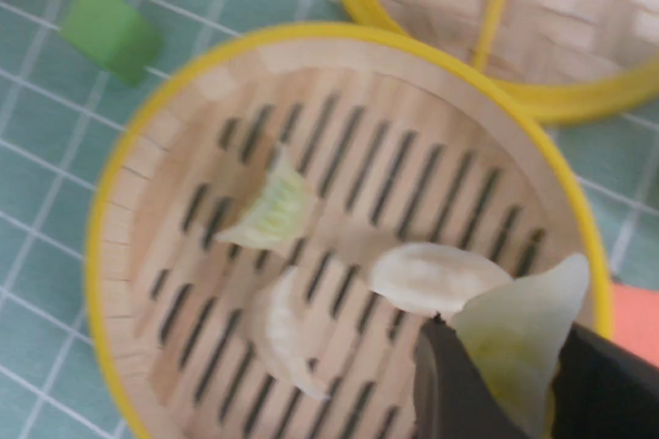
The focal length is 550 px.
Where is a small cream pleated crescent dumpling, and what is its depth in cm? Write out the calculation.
Pixel: (427, 276)
Endpoints: (433, 315), (447, 246)
Size in pixels = √((447 − 433)² + (315 − 246)²) = 70 px
Real size ≈ 3.2 cm
Depth = focal length × real size / size in pixels = 550 × 3.2 / 70 = 25.1 cm
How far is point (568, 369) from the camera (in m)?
0.095
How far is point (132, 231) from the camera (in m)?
0.270
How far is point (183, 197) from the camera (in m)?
0.286
